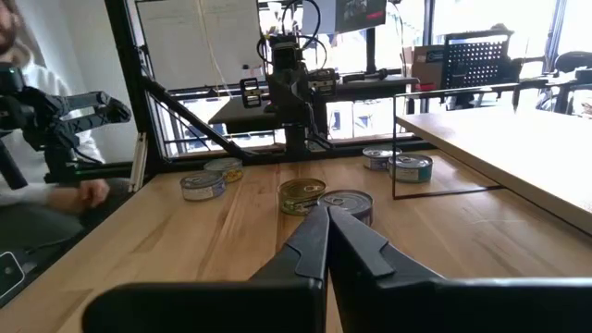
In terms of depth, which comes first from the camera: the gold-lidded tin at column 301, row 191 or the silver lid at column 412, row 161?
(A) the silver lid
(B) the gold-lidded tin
(B) the gold-lidded tin
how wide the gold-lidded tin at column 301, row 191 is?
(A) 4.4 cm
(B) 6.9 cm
(B) 6.9 cm
